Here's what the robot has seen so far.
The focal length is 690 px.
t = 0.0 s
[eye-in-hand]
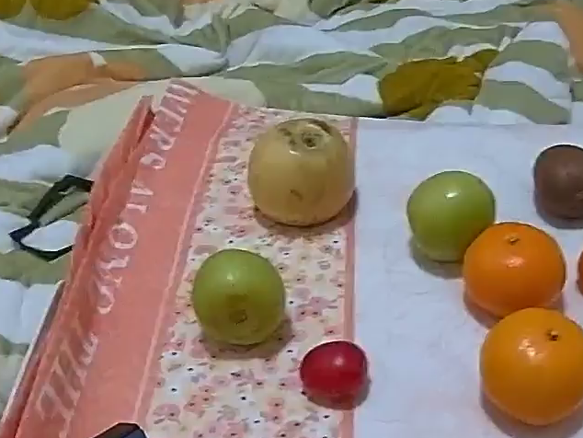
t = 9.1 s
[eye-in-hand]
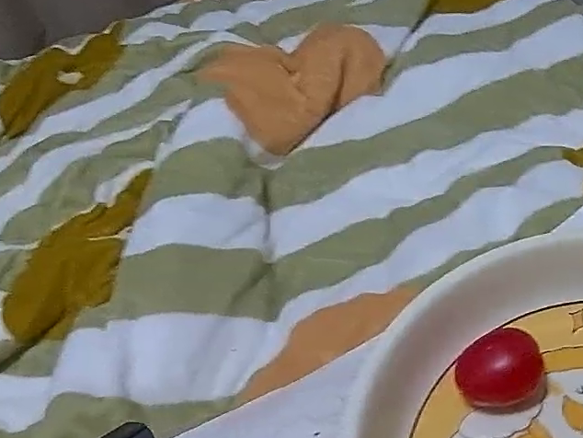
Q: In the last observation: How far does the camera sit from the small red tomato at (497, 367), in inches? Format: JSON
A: {"value_in": 10.1}
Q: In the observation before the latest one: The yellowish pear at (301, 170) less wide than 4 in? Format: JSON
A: {"value": true}
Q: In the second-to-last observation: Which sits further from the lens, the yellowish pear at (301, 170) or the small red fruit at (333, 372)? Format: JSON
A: {"value": "yellowish pear"}
